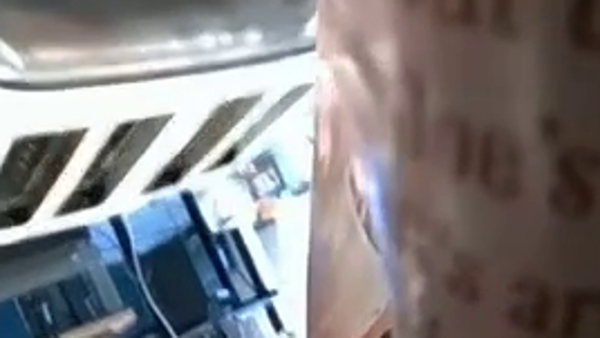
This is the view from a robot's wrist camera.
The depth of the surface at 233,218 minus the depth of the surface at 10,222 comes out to 3592 millimeters.
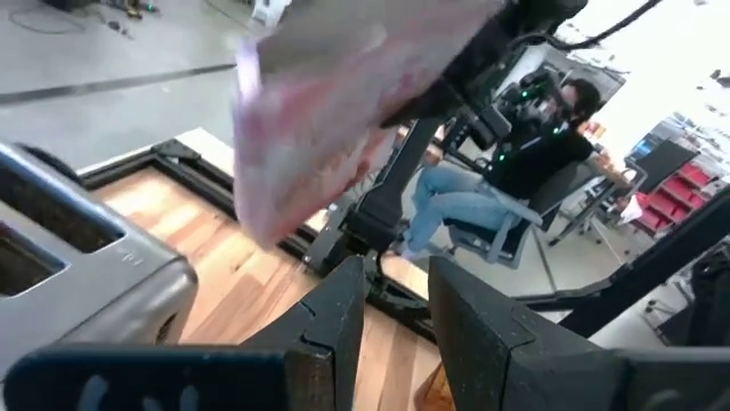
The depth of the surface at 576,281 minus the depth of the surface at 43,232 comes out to 3226 millimeters.
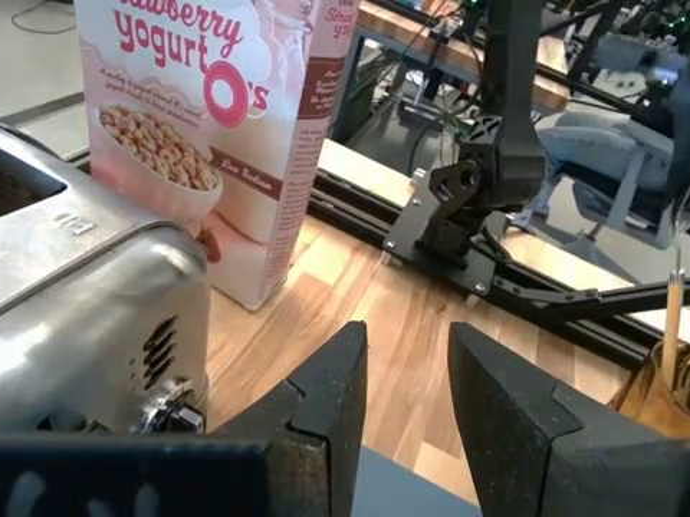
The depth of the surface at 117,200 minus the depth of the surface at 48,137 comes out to -1748 millimeters.
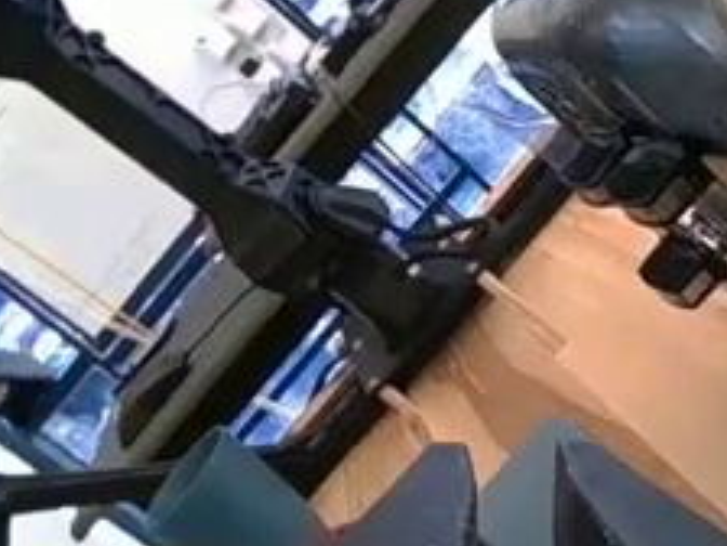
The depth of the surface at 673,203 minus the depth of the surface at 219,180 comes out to -441 millimeters.
